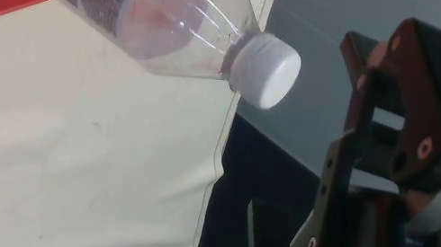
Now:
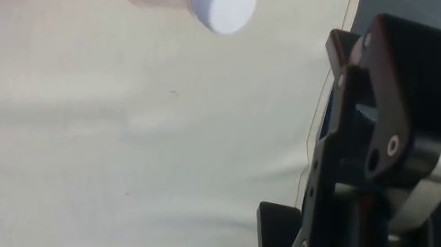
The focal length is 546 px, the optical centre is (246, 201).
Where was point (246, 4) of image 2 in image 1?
[290, 79]
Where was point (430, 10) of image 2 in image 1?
[296, 14]
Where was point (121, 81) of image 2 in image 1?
[44, 120]
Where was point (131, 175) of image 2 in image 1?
[47, 217]
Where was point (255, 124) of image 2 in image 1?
[169, 146]
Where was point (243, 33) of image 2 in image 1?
hidden
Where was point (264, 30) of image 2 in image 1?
hidden
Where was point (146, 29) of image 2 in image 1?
[73, 63]
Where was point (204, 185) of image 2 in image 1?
[118, 214]
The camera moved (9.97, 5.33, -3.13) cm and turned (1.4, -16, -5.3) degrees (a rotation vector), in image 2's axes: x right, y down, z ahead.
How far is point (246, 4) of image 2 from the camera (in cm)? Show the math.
Match in image 1: (290, 79)
Lens distortion: small
Without the rotation = (290, 79) rotated by (-1.4, 16, 5.3) degrees = (462, 97)
Disparity in x = 462 - 246 = 216 px
Pixels from centre = 462 - 246 = 216 px
Depth = (focal length * move right - pixels from centre * move ahead) / disparity = (546 * 9.97 - 216 * (-3.13)) / 216 = (5443.62 - (-676.08)) / 216 = 6119.7 / 216 = 28.3 cm
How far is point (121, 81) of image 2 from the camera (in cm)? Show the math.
Match in image 1: (44, 120)
Lens distortion: small
Without the rotation = (44, 120) rotated by (-1.4, 16, 5.3) degrees = (212, 128)
Disparity in x = 212 - 121 = 91 px
Pixels from centre = 212 - 246 = -34 px
Depth = (focal length * move right - pixels from centre * move ahead) / disparity = (546 * 9.97 - (-34) * (-3.13)) / 91 = (5443.62 - 106.42) / 91 = 5337.2 / 91 = 58.7 cm
